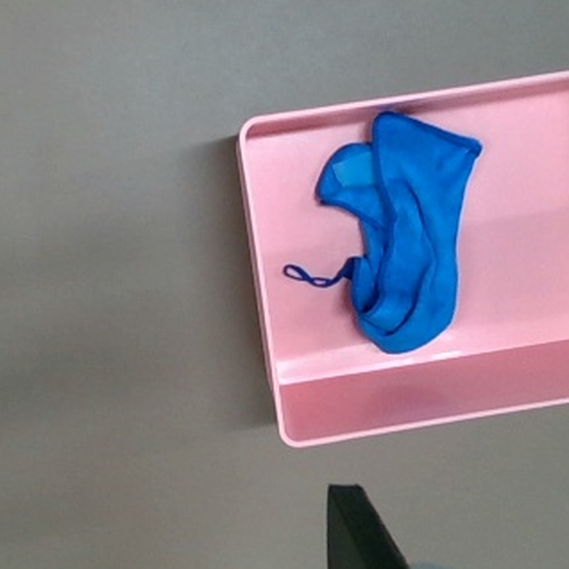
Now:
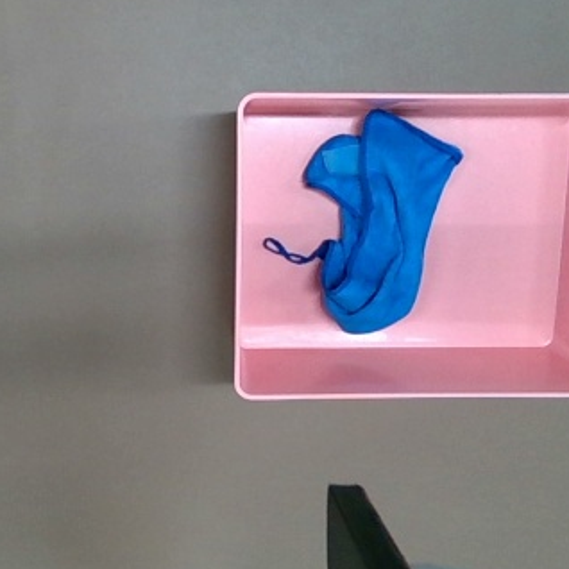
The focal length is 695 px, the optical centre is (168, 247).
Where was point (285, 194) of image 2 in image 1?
[298, 215]
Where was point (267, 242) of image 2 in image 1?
[287, 269]
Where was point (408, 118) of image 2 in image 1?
[418, 116]
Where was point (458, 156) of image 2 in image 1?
[478, 148]
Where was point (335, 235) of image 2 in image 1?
[359, 251]
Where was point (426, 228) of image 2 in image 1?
[455, 229]
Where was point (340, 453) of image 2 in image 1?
[399, 480]
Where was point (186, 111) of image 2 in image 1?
[181, 144]
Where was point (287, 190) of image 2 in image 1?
[300, 211]
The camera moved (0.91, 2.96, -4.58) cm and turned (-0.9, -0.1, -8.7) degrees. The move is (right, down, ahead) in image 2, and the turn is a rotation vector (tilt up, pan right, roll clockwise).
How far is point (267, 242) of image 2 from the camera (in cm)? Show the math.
Same point in image 1: (287, 269)
Lens distortion: small
Without the rotation = (287, 269) rotated by (0.9, 0.1, 8.7) degrees = (284, 276)
Parallax in y = 276 − 242 = 34 px
Pixels from centre = 276 − 247 = 29 px
Depth = (focal length × move down − pixels from centre × move ahead) ÷ parallax = (695 × 2.96 − 29 × (-4.58)) ÷ 34 = (2057.2 − (-132.82)) ÷ 34 = 2190.02 ÷ 34 = 64.4 cm
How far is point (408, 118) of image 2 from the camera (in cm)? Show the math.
Same point in image 1: (418, 116)
Lens distortion: small
Without the rotation = (418, 116) rotated by (0.9, 0.1, 8.7) degrees = (438, 144)
Parallax in x = 438 − 408 = 30 px
Pixels from centre = 438 − 168 = 270 px
Depth = (focal length × move right − pixels from centre × move ahead) ÷ parallax = (695 × 0.91 − 270 × (-4.58)) ÷ 30 = (632.45 − (-1236.6)) ÷ 30 = 1869.05 ÷ 30 = 62.3 cm
